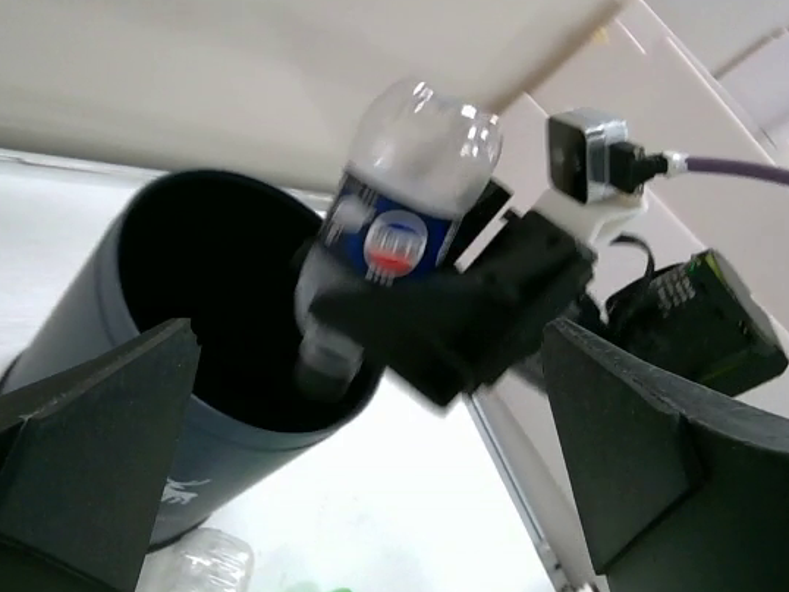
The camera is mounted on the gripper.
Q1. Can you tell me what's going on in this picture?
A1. A black robotic gripper is holding a clear plastic bottle with a blue label over the mouth of a dark round bin. The bin stands on a white surface with pale walls behind it, and a clear plastic item lies near its base. Dark jaws from the camera's own gripper show at the left and right edges.

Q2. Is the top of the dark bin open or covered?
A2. Open

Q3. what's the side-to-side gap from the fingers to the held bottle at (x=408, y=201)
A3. Estimate: 1.4 centimetres right.

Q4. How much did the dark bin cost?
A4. Can't tell from the photo

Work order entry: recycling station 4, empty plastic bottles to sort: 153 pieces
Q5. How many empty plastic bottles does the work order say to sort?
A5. 153 pieces

